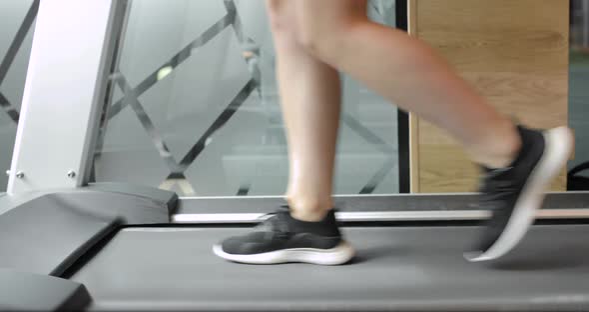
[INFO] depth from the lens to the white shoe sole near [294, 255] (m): 1.61
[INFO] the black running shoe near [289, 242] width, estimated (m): 0.10
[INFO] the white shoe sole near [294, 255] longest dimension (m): 0.26
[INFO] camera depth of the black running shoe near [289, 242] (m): 1.60
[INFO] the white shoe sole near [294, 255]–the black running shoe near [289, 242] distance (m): 0.03
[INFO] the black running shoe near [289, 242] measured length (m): 0.25
